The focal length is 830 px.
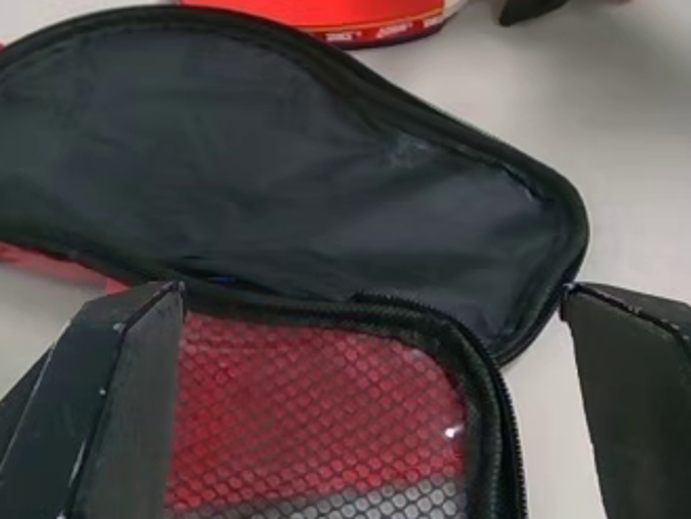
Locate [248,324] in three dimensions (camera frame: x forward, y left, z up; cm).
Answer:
(25.0, 2.9, -2.0)

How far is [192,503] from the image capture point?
8.20 inches

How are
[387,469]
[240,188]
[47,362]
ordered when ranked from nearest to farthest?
[47,362]
[387,469]
[240,188]

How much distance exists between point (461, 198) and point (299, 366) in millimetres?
100

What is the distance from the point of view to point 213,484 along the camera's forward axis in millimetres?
212

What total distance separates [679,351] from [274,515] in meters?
0.149

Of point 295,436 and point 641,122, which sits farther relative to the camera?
point 641,122

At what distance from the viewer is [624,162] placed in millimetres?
323

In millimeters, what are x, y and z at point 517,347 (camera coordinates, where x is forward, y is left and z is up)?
(248, -50, -26)

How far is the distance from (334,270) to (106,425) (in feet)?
0.683

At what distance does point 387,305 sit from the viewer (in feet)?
0.828

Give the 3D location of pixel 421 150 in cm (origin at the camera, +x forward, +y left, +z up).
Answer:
(32.7, -2.9, 4.3)

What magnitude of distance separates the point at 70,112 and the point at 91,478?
0.303 metres

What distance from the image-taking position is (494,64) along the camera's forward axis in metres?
0.382

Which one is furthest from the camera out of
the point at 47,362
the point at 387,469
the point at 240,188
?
the point at 240,188

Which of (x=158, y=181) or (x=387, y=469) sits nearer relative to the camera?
(x=387, y=469)

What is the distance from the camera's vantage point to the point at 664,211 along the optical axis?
11.84 inches

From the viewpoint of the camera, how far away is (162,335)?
0.089 m

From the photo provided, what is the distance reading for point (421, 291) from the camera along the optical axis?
267 mm

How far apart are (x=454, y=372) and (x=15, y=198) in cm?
17.3

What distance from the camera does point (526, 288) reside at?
27.0 centimetres

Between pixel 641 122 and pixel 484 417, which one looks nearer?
pixel 484 417

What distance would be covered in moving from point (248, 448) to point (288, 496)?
1.8 centimetres
